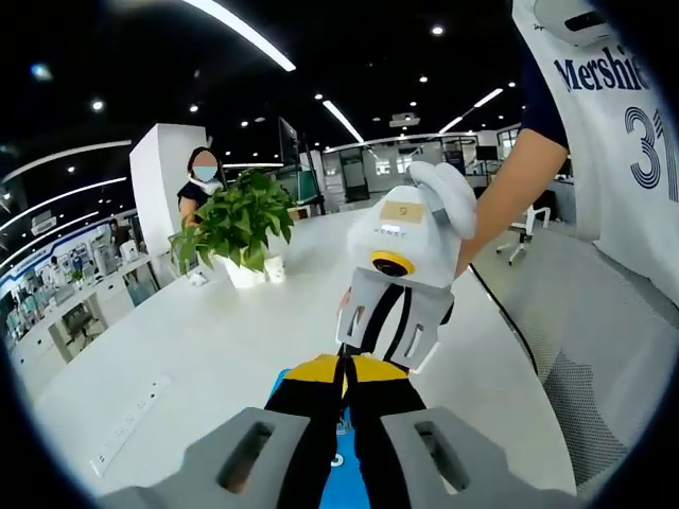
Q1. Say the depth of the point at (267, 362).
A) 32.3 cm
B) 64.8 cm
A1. A)

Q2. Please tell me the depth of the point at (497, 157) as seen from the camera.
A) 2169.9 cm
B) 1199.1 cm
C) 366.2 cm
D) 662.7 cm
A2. C)

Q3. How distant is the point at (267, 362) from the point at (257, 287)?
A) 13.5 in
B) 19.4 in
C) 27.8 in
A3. A)

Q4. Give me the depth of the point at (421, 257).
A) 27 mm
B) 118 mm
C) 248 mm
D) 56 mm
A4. B)

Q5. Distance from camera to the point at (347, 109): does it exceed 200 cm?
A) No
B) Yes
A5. B)

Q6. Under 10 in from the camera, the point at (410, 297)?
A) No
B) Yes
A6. B)

